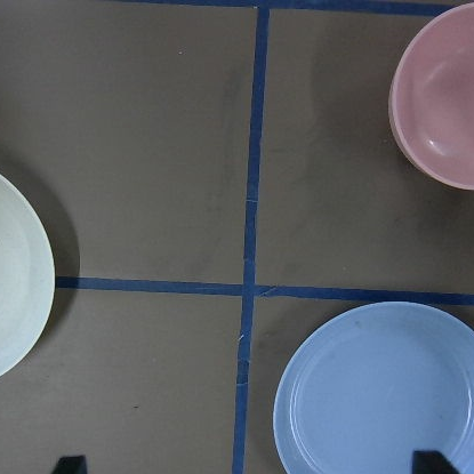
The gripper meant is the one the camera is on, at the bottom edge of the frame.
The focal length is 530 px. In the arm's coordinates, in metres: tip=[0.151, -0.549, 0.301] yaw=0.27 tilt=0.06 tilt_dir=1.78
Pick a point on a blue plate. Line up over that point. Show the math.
Blue plate: at (393, 379)
Spot straight below the gripper: (220, 322)
Gap right in the image ≈ 0.152 m
Gap up in the image ≈ -0.054 m
Image right, in the arm's axes = (cos(yaw), sin(yaw)) = (cos(0.27), sin(0.27)) = (0.964, 0.267)
Image up, in the arm's axes = (-sin(yaw), cos(yaw)) = (-0.267, 0.964)
Move = gap right * image right + gap up * image up = 0.152 * (0.964, 0.267) + (-0.054) * (-0.267, 0.964) = (0.161, -0.011) m
New position = tip + move = (0.151, -0.549) + (0.161, -0.011) = (0.312, -0.560) m
Distance to move = sqrt(0.161^2 + (-0.011)^2) = 0.161 m
Lined up to begin with (within 0.02 m)? 0.161 >= 0.02, so no
